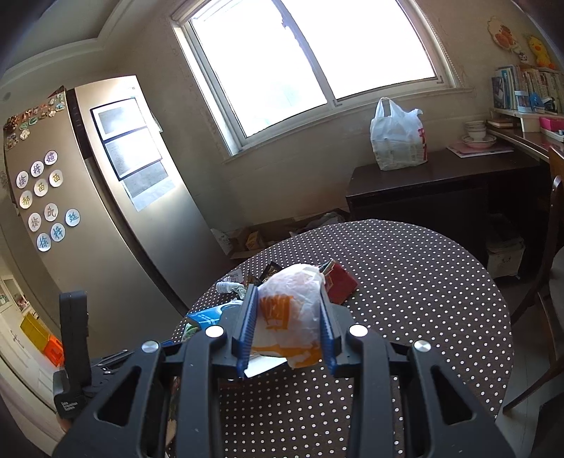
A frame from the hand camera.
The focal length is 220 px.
camera to the spot at pixel <114, 320> distance pls -> About 68.4 cm.
I'd like the distance from the camera to the spot at pixel <212, 209>. -> That's 168.7 cm.
Could you estimate how far the spot at pixel <183, 267> is from the camera? -> It's about 107.1 cm away.
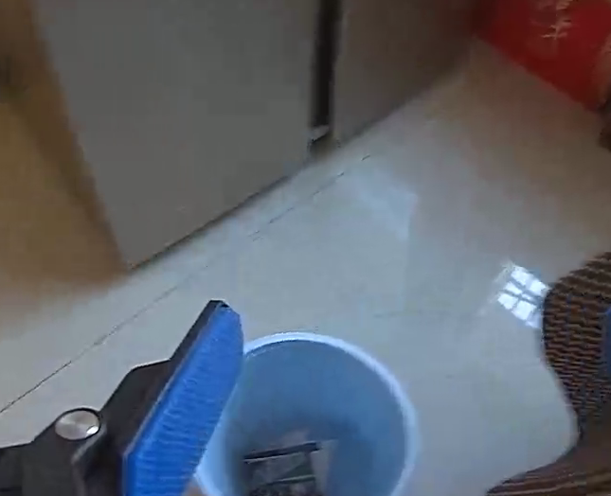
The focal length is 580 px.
camera to the spot at pixel <378, 244> distance pls -> About 106.4 cm.
I'd like the distance from the camera to the spot at pixel <274, 276>. -> That's 101.9 cm.
Could you estimate how far the spot at pixel <472, 202> is from the camera? -> It's about 112.3 cm away.
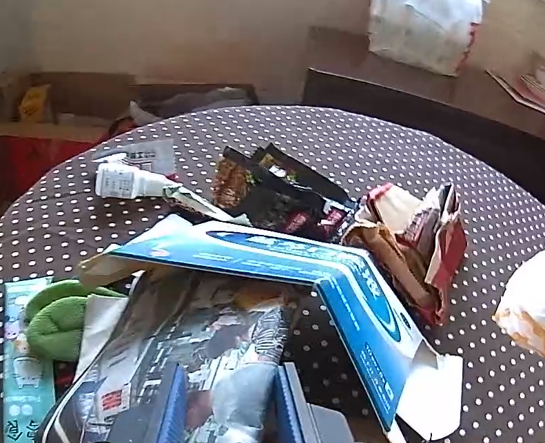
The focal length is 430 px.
camera to the spot at pixel <377, 228> distance pls -> About 25.7 cm.
I'd like the distance from the camera to the spot at pixel <251, 100>. -> That's 107.6 cm.
Could you estimate how far the spot at pixel <270, 306> is from the camera? -> It's about 14.5 cm away.
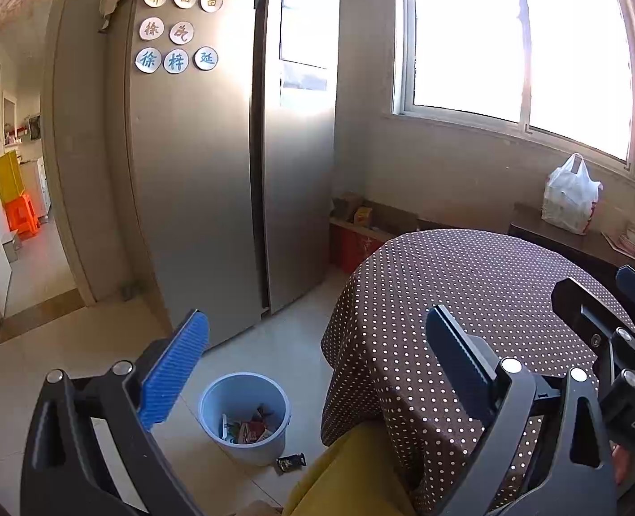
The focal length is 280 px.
camera to the spot at pixel <389, 52> distance pls -> About 118.8 cm.
I'd like the distance from the camera to the spot at pixel <349, 403>. -> That's 36.1 cm.
Could you estimate how far the spot at pixel <128, 77> is from the camera? -> It's about 49.5 cm away.
